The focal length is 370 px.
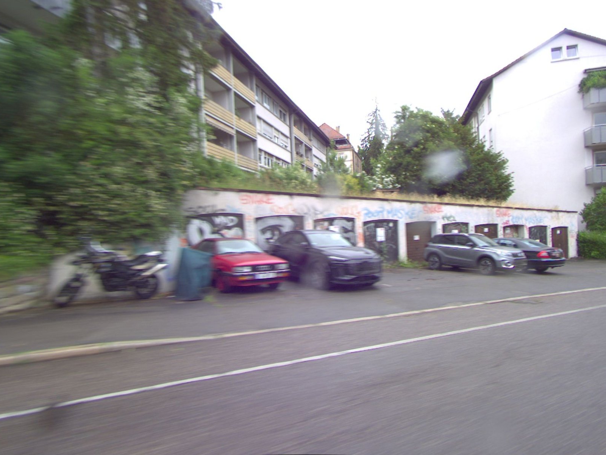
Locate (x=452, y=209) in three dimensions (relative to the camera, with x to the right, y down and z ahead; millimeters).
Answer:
(7864, -927, 19495)

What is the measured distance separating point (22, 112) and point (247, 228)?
7.47m

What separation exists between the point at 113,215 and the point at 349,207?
396 inches

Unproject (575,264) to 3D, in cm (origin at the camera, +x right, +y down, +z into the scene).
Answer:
(1329, 176, 1802)

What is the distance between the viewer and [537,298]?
30.7 feet

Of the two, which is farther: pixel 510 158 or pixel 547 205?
pixel 510 158

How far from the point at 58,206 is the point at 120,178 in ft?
4.41

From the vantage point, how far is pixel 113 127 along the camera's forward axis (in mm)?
8521

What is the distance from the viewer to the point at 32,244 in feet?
24.7

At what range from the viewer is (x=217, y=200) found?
13.3m

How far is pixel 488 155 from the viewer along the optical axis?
2728 cm

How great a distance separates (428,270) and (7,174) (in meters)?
13.1

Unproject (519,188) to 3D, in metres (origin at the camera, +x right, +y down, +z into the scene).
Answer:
(17.62, -3.06, 30.18)

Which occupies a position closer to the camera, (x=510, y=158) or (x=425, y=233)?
(x=425, y=233)

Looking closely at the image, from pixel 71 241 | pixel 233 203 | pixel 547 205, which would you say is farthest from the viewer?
pixel 547 205

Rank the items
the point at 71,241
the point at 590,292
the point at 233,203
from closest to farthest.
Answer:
the point at 71,241 < the point at 590,292 < the point at 233,203

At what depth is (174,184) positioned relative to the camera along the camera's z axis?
998 cm

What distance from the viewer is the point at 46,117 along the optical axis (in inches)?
303

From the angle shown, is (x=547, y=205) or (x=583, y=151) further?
(x=583, y=151)

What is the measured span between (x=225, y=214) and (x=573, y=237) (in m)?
24.7

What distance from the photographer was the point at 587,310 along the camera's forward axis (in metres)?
7.74

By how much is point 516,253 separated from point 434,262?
132 inches

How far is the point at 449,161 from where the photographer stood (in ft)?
80.2
